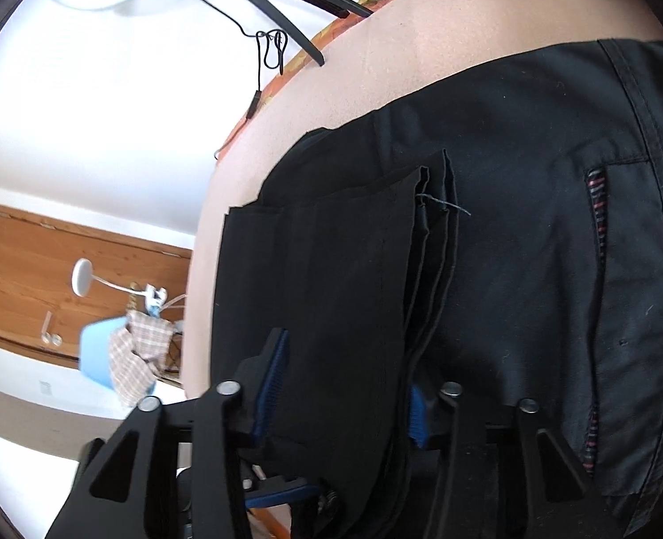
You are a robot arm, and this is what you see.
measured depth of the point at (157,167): 0.729 m
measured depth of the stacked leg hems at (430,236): 0.107 m
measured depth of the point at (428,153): 0.111 m
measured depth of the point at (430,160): 0.108 m
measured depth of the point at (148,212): 1.127 m
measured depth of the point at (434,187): 0.107 m
